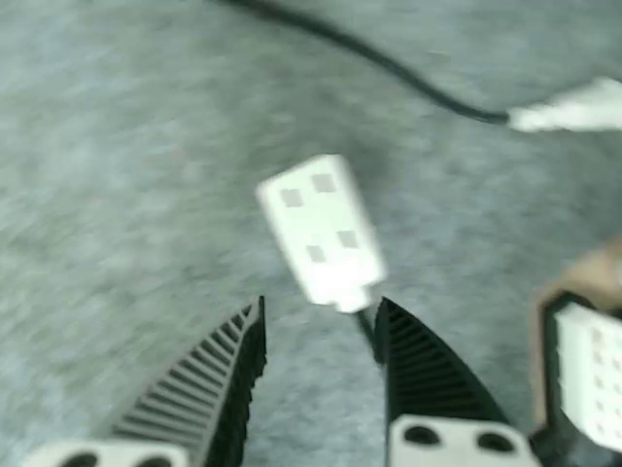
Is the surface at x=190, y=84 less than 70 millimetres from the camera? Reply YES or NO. NO.
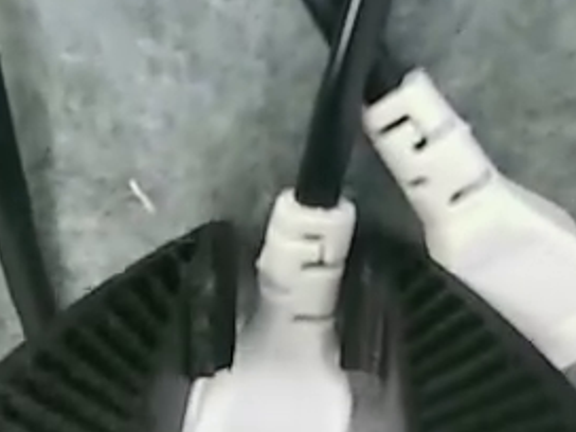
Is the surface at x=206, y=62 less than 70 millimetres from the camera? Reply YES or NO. NO.
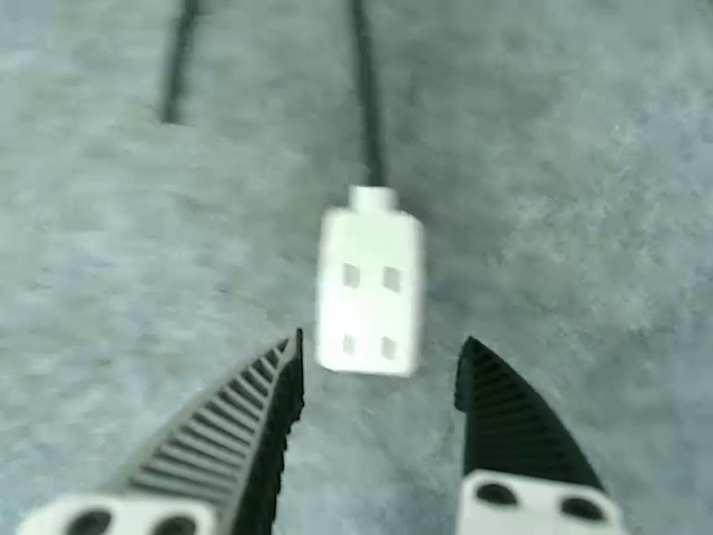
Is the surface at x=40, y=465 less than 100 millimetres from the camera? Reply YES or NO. NO.
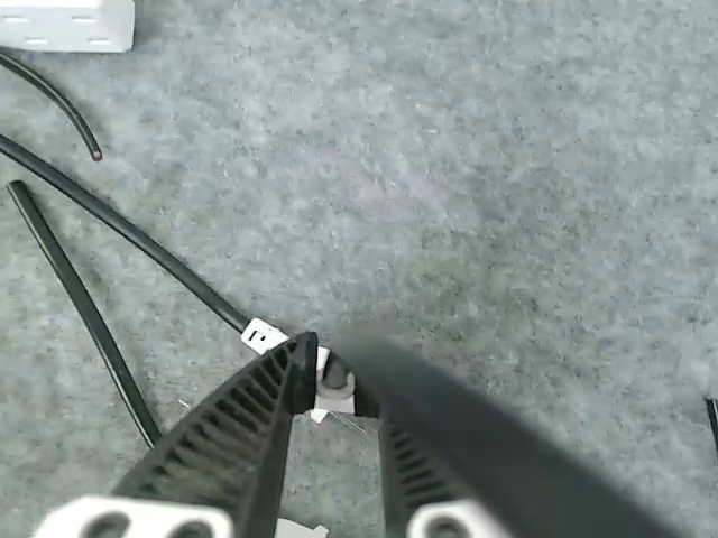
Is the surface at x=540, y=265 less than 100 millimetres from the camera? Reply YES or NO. NO.
